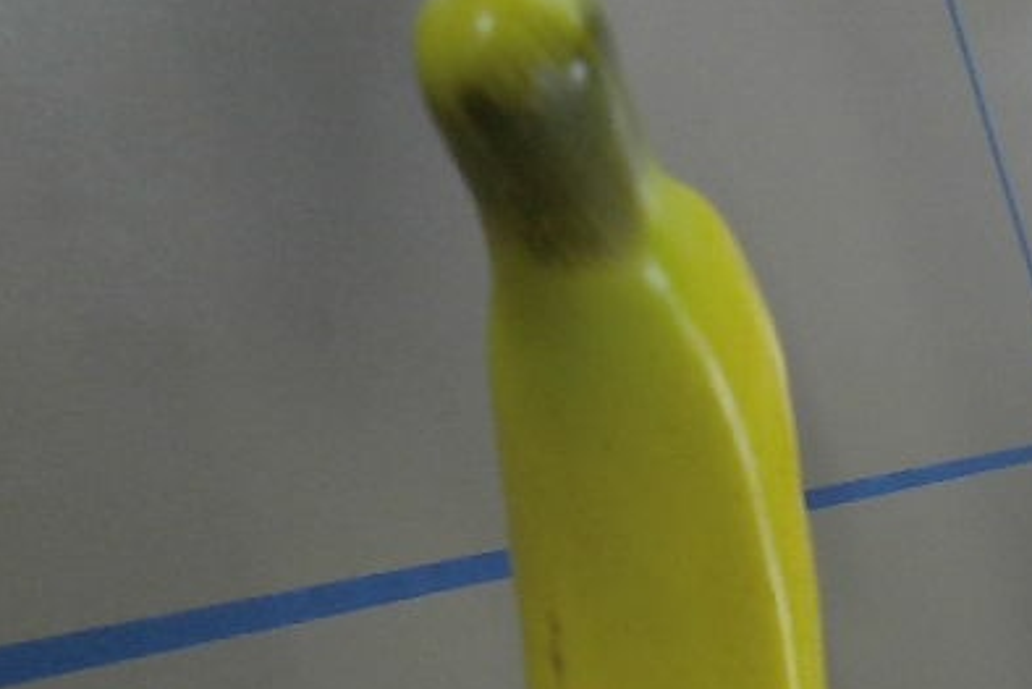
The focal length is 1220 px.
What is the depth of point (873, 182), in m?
0.685
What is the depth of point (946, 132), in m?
0.769
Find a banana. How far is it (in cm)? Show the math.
Pixel: (640, 386)
Endpoints: (513, 558), (804, 522)
Apparent size = sqrt((804 - 513)^2 + (558 - 522)^2) = 293 px
Actual size ≈ 3.0 cm
Depth = focal length * actual size / apparent size = 1220 * 3.0 / 293 = 12.5 cm
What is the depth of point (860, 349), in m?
0.631
